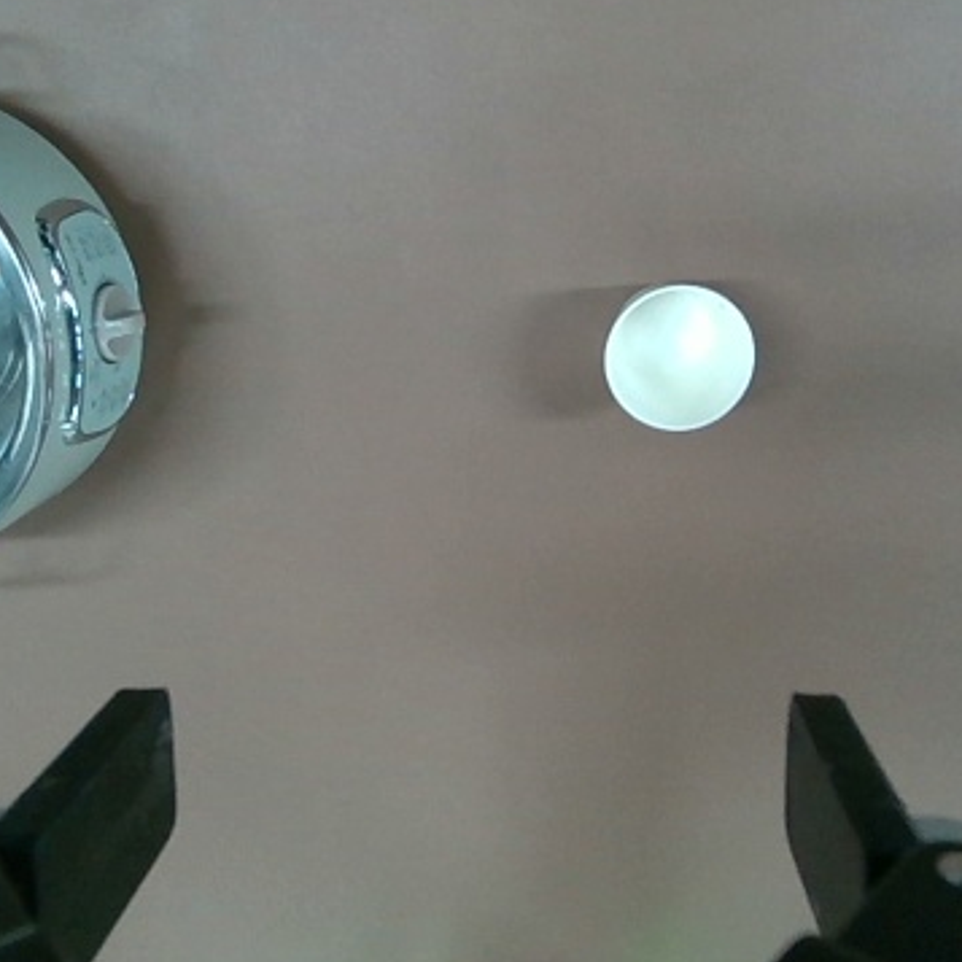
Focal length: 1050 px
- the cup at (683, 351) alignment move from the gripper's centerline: Right: 8.4 centimeters / up: 3.0 centimeters.
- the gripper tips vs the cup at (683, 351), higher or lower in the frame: Lower.
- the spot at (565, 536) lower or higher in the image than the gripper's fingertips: Higher.
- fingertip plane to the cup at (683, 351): 40.3 centimeters.
